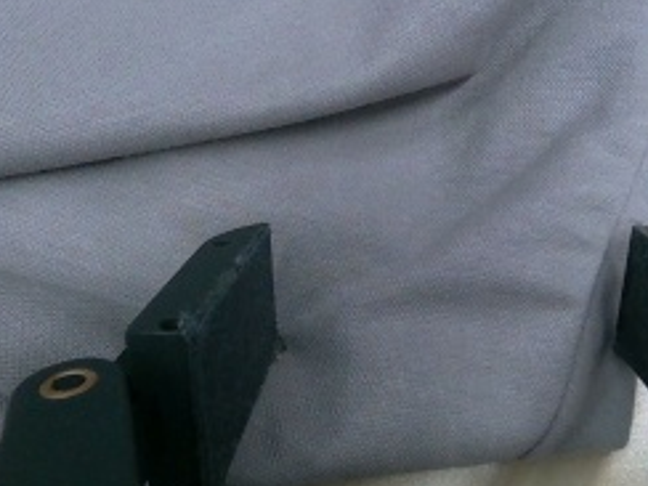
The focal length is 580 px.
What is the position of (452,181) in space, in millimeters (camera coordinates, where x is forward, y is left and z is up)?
(104, -24, 11)

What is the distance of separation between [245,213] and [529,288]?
5.1 cm

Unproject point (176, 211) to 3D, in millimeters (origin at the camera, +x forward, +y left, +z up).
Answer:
(106, 26, 6)

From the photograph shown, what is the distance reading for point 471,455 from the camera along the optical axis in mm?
87

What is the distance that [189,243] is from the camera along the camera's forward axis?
10.4 centimetres

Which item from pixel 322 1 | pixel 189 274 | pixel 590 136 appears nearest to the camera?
pixel 189 274

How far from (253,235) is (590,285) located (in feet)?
0.179

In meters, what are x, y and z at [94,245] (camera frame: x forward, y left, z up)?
(0.105, 0.039, 0.000)

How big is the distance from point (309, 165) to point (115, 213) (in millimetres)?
35

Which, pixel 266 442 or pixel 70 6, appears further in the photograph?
pixel 70 6

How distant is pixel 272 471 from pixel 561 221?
0.061m

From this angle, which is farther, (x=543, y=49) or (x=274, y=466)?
(x=543, y=49)

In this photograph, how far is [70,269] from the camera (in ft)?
0.340

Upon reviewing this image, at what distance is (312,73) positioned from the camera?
113mm

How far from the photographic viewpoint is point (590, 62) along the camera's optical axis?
107 millimetres

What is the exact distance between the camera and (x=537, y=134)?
0.103 metres

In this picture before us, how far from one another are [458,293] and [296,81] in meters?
0.051

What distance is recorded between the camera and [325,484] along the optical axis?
91 millimetres

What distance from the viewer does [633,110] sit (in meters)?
0.101

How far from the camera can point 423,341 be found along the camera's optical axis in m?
0.093

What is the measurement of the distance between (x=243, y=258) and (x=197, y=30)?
63mm

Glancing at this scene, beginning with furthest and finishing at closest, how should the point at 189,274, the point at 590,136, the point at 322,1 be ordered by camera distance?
1. the point at 322,1
2. the point at 590,136
3. the point at 189,274

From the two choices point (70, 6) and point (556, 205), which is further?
point (70, 6)
